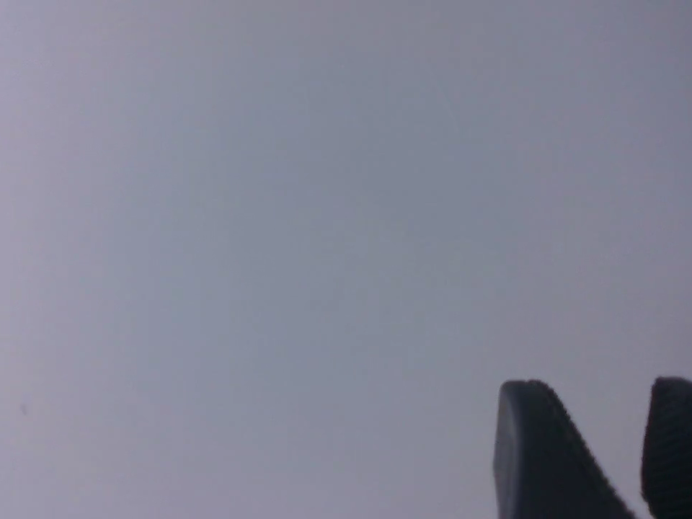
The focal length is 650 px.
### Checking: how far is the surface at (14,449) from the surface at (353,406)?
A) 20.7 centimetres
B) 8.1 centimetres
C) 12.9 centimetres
A) 20.7 centimetres

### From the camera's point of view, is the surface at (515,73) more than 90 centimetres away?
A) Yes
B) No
B) No

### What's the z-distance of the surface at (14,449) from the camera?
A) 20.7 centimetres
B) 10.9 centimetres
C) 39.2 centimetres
C) 39.2 centimetres

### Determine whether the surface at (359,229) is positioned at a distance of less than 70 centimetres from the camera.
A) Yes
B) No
A) Yes

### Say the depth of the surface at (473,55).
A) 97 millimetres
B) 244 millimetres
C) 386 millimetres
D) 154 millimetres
C) 386 millimetres

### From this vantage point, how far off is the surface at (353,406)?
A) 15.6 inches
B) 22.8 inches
A) 15.6 inches

